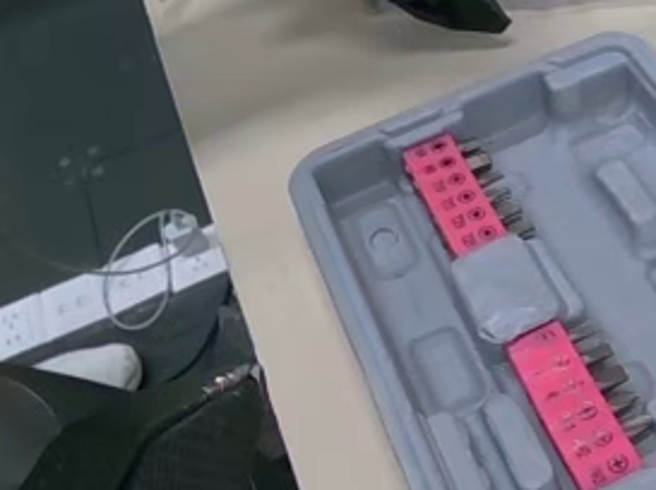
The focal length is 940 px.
The estimated depth of the point at <402, 260> from the camera is 27.4 cm.
The camera's distance to the point at <455, 450> comes out to 22.3 cm.
The distance between the lens and the point at <371, 8> is 35.9 cm.
The actual distance between the point at <402, 260> and the point at <431, 275> is close to 1.1 cm.
The actual distance between the point at <371, 8> and the point at <342, 138> is close to 8.8 cm.
The estimated depth of the point at <342, 138> from the camera is 29.2 cm.
The point at <431, 275> sits 26.7 cm from the camera.
